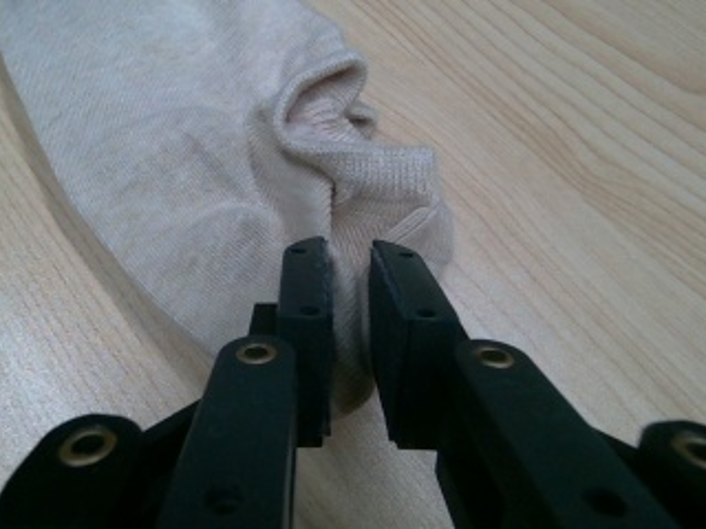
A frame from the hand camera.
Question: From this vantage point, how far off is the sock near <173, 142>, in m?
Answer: 0.117 m.

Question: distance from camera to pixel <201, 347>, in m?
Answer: 0.096 m.

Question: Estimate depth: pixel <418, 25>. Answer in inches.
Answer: 6.9 in.

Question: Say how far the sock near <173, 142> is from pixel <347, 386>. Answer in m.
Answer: 0.074 m.

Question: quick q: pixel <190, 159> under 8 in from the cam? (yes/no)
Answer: Yes.

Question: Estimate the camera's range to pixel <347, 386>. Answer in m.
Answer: 0.095 m.

